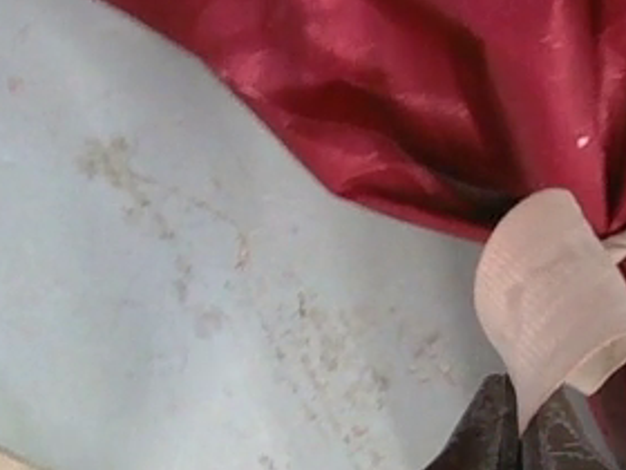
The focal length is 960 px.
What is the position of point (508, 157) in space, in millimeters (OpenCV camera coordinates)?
(37, -15, 178)

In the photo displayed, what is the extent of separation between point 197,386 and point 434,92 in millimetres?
92

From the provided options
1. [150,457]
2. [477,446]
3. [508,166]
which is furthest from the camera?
[150,457]

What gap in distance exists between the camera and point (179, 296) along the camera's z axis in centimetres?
22.8

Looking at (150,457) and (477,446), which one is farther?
(150,457)

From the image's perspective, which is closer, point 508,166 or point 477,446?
point 477,446

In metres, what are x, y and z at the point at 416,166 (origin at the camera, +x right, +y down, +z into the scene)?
(0.021, -0.014, 0.194)

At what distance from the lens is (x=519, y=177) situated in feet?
0.58

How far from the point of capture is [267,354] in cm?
23.2

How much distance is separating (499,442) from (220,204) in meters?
0.13

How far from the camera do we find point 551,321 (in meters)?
0.14

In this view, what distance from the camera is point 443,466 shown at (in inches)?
3.98

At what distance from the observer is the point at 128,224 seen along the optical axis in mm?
225

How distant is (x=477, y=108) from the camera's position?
178mm

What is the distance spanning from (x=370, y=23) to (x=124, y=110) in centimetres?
7.0

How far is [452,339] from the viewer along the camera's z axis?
0.24 m

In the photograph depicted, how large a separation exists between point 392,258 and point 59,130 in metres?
0.08

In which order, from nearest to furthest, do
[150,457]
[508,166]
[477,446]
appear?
1. [477,446]
2. [508,166]
3. [150,457]

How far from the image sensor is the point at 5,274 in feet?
0.73

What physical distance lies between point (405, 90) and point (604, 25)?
0.132 feet

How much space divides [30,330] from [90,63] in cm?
5.8

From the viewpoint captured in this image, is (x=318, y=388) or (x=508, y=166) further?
(x=318, y=388)

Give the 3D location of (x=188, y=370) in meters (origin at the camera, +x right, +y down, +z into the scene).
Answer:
(-0.027, 0.031, 0.230)
